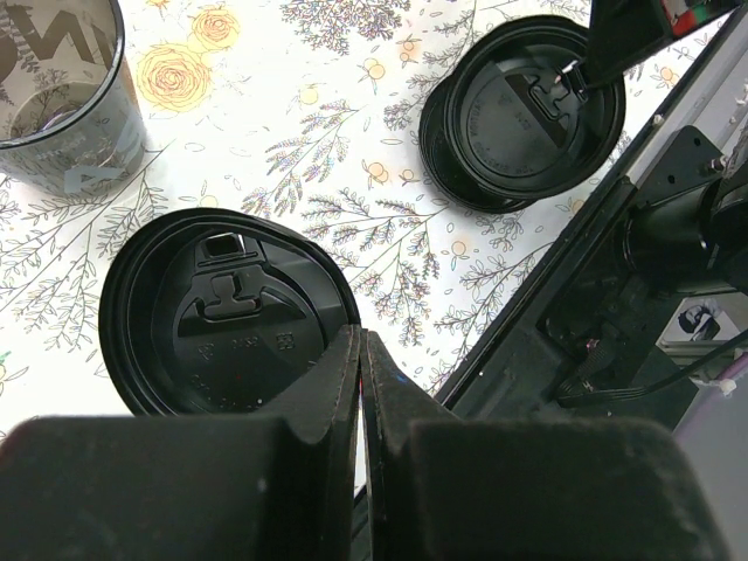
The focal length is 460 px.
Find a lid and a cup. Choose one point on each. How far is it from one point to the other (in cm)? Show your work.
Lid: at (222, 304), depth ~ 16.2 cm
Cup: at (71, 123), depth ~ 15.5 cm
Difference across the image ~ 8.0 cm
Depth difference = 16.2 - 15.5 = 0.7 cm
Distance = sqrt(difference across the image**2 + depth difference**2) = sqrt(8.0**2 + 0.7**2) = 8.0 cm
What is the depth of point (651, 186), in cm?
31.7
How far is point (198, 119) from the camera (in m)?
0.260
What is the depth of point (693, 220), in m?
0.250
